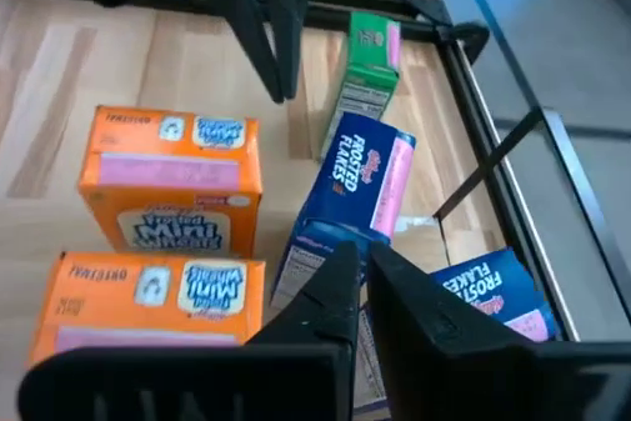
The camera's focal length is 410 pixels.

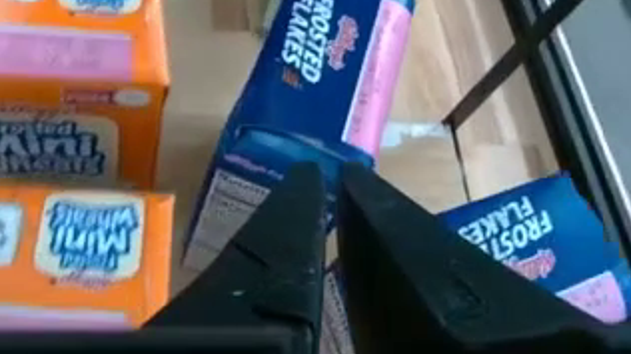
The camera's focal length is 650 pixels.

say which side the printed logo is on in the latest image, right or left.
Left
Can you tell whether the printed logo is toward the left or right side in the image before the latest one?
Left
